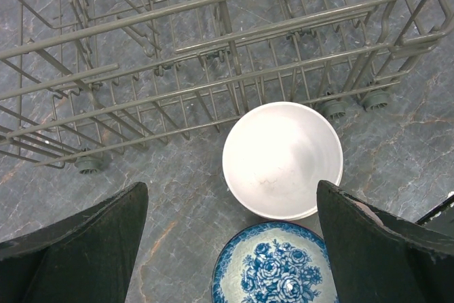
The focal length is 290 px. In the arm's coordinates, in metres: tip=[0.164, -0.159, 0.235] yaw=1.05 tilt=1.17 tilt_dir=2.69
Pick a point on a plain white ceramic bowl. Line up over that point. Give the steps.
Plain white ceramic bowl: pixel (283, 147)
Going straight down, the gripper lands at: (254, 209)
Offset right in the picture ≈ 0.029 m
Offset up in the picture ≈ 0.068 m
Picture right, in the arm's axes = (cos(yaw), sin(yaw)) = (cos(1.05), sin(1.05)) = (0.498, 0.867)
Picture up, in the arm's axes = (-sin(yaw), cos(yaw)) = (-0.867, 0.498)
Move = offset right × picture right + offset up × picture up = 0.029 × (0.498, 0.867) + 0.068 × (-0.867, 0.498) = (-0.045, 0.059) m
New position = tip + move = (0.164, -0.159) + (-0.045, 0.059) = (0.119, -0.100) m
Length of the move = √((-0.045)² + 0.059²) = 0.074 m
Already lined up (within 0.02 m)? 0.074 ≥ 0.02, so no
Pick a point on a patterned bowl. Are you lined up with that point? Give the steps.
Patterned bowl: pixel (273, 273)
Going straight down, the gripper lands at: (254, 209)
Offset right in the picture ≈ 0.013 m
Offset up in the picture ≈ -0.061 m
Picture right, in the arm's axes = (cos(yaw), sin(yaw)) = (cos(1.05), sin(1.05)) = (0.498, 0.867)
Picture up, in the arm's axes = (-sin(yaw), cos(yaw)) = (-0.867, 0.498)
Move = offset right × picture right + offset up × picture up = 0.013 × (0.498, 0.867) + (-0.061) × (-0.867, 0.498) = (0.059, -0.019) m
New position = tip + move = (0.164, -0.159) + (0.059, -0.019) = (0.223, -0.178) m
Length of the move = √(0.059² + (-0.019)²) = 0.062 m
Lined up (within 0.02 m)? 0.062 ≥ 0.02, so no
